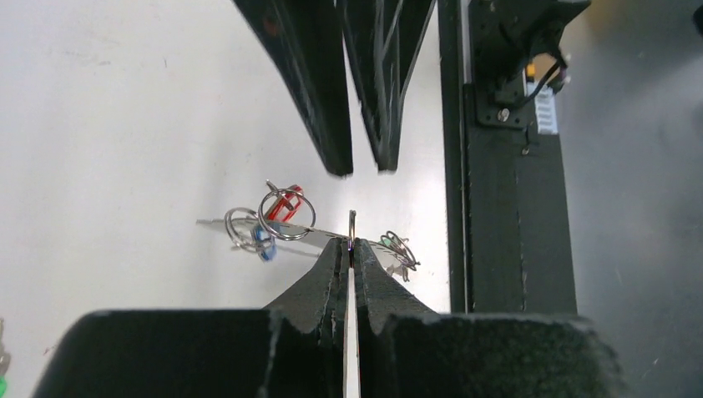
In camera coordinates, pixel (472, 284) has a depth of 41 cm.
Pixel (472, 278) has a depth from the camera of 42 cm.
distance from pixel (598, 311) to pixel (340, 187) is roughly 34 cm
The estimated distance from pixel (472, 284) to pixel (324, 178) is 21 cm.
